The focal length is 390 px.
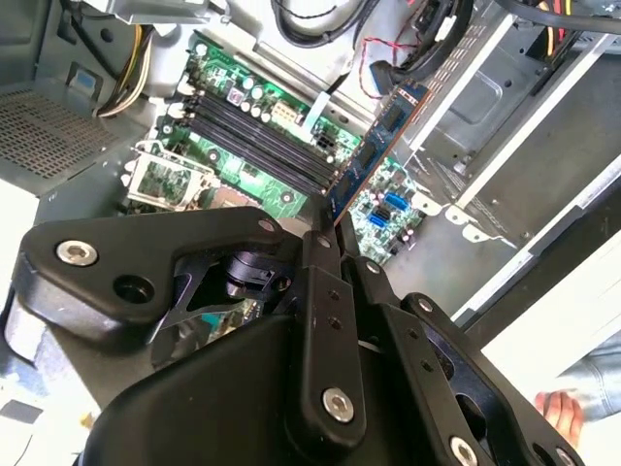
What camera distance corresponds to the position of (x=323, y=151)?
0.333m

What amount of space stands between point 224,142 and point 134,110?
0.084 metres

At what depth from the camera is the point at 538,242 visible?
0.201m

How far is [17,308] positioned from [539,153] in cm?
30.0

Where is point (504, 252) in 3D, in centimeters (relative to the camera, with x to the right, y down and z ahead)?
(12.3, 1.3, 24.1)

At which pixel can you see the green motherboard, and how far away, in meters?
[243,170], 0.343 meters

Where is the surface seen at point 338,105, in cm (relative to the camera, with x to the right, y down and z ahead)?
(2.5, -10.8, 32.7)

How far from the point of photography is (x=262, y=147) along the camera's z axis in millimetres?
328

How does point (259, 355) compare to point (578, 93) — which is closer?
point (259, 355)

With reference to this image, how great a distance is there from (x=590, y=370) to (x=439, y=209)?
31.78 inches

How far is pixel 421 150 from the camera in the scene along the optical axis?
1.062 ft

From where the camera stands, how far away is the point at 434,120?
7.60 inches

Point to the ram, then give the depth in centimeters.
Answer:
[375, 147], 14.0 centimeters

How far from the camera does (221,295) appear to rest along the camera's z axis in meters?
0.105

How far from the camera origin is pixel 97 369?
64mm

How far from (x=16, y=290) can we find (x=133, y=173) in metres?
0.279

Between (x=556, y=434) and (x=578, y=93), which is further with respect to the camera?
(x=578, y=93)

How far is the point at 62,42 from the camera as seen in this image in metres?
0.308
